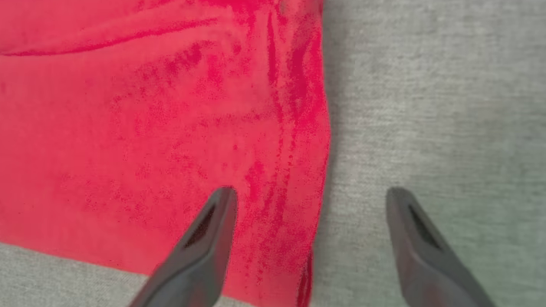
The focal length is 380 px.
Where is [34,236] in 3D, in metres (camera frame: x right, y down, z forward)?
(-0.113, 0.040, 0.183)

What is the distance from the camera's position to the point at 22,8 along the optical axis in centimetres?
19.1

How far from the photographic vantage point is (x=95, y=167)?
6.74 inches

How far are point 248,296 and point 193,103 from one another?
7.6 cm

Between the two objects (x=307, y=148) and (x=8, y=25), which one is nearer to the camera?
(x=307, y=148)

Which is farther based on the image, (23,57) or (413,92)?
(23,57)

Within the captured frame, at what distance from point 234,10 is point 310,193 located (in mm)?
73

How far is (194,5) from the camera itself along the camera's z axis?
0.486 ft

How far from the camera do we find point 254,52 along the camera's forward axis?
137mm

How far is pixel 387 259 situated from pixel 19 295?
7.03 inches

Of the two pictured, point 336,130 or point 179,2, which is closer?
point 336,130

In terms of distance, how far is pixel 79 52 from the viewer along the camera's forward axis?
171mm

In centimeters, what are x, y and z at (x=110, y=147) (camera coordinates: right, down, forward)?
(-7.0, -0.2, 16.8)

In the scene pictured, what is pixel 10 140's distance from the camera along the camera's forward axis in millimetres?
189

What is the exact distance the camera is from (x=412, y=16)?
120 mm

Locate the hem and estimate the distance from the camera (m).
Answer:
[314, 134], 0.127 m

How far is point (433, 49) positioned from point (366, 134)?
3.4cm

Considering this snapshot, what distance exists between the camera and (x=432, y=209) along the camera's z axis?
0.375 feet
